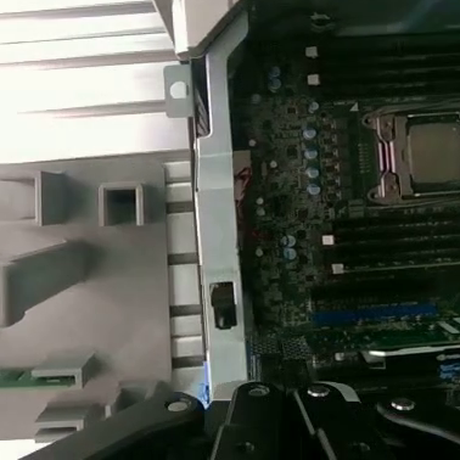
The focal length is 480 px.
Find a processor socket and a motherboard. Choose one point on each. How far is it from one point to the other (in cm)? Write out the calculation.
Processor socket: at (433, 144), depth ≈ 35.5 cm
Motherboard: at (427, 180), depth ≈ 35.3 cm
Difference across the image ≈ 2.7 cm
Depth difference = 35.5 − 35.3 = 0.2 cm
Straight-line distance = √(difference across the image² + depth difference²) = √(2.7² + 0.2²) = 2.7 cm
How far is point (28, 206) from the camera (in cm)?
36.4
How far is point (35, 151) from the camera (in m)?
0.37
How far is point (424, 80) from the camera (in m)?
0.36
